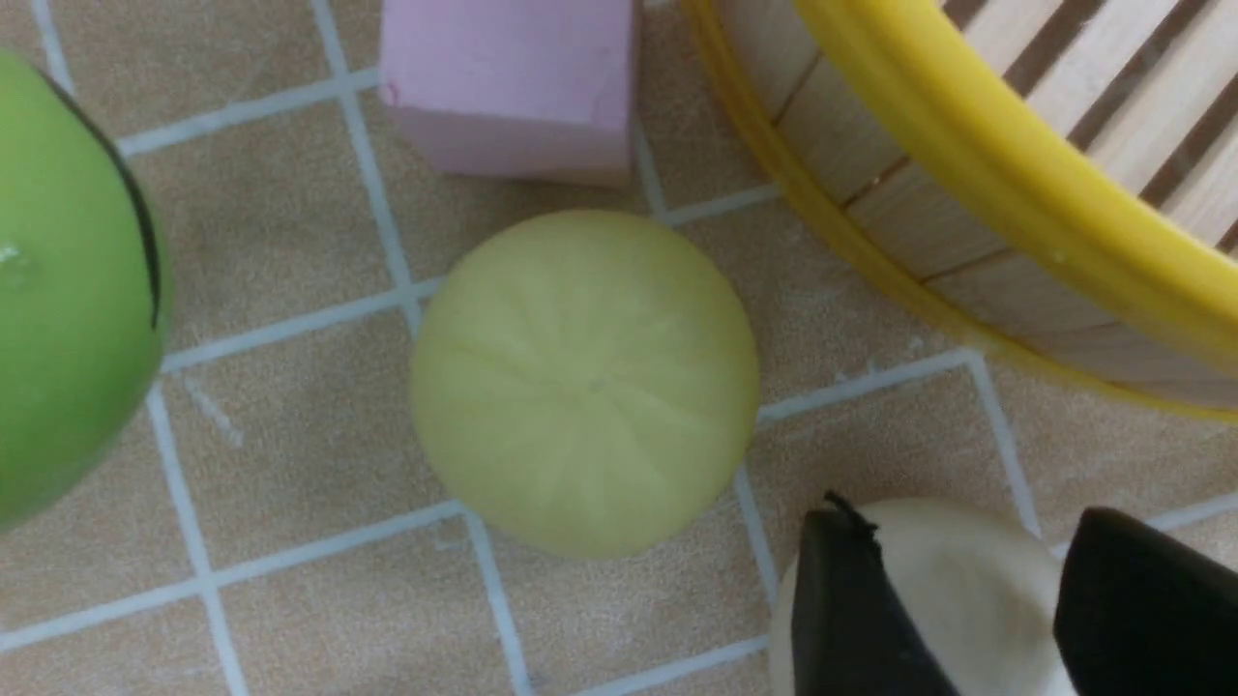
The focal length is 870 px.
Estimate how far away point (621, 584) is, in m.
0.159
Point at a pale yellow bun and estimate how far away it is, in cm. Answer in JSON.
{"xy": [586, 382], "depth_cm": 12.5}
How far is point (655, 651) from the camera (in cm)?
15.8
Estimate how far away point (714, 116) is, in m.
0.163
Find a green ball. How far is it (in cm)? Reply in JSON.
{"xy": [69, 289], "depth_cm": 11.0}
